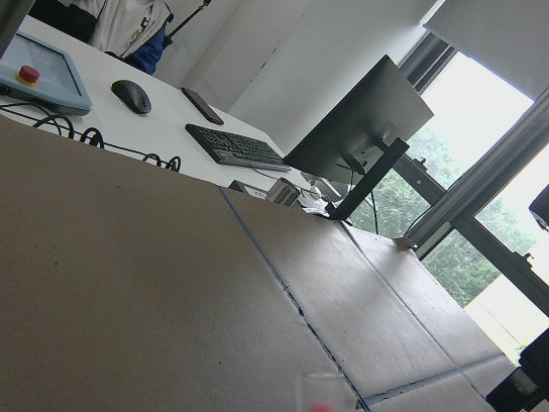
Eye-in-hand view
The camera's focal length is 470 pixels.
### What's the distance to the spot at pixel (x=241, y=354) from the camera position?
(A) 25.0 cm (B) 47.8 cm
B

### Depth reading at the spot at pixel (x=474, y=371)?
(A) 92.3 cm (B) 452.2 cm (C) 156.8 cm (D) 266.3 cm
A

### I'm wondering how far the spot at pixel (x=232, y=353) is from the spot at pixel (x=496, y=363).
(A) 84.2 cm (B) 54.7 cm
A

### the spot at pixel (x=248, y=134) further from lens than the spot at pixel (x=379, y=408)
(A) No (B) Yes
B

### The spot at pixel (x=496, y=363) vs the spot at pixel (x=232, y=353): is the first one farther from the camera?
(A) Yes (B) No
A

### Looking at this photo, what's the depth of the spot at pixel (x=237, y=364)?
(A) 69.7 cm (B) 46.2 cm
B

